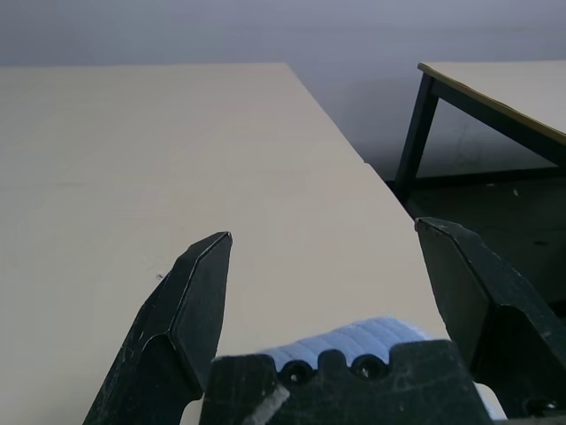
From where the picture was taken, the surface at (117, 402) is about 6 cm away.
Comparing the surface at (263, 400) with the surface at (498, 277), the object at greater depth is the surface at (498, 277).
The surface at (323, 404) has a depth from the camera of 6 cm.
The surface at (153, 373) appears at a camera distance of 7 cm.
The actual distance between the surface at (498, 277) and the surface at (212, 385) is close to 7 cm.
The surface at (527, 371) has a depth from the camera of 7 cm.
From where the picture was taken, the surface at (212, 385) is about 6 cm away.
